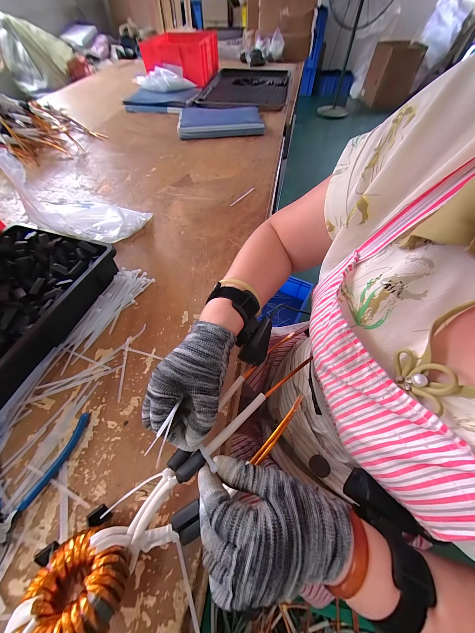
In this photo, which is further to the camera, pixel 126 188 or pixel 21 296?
pixel 126 188

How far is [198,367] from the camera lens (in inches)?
8.15

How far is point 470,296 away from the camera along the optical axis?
15.4 cm

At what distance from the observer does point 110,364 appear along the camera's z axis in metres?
0.345

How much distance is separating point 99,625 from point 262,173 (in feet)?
2.782

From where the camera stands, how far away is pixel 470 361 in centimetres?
15.8

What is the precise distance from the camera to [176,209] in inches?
22.03

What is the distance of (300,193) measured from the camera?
2037 mm

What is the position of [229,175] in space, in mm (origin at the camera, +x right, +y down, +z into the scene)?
(-23, -413, 640)

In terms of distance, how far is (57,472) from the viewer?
271mm

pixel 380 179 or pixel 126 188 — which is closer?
pixel 380 179

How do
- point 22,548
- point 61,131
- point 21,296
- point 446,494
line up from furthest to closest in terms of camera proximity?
point 61,131
point 21,296
point 22,548
point 446,494

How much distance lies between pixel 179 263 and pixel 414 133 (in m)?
0.394

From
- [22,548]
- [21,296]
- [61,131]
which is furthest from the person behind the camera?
[61,131]

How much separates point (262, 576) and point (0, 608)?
0.899ft

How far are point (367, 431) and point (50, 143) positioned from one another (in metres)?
1.139

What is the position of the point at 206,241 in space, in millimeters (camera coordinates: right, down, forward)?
(-71, -171, 495)

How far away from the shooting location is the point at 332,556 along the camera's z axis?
173 millimetres

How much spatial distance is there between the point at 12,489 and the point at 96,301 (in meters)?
0.275

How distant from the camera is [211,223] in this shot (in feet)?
1.740

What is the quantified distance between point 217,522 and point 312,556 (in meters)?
0.077

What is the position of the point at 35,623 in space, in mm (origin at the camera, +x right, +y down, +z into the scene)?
(-151, 230, 163)

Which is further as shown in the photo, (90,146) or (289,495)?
(90,146)
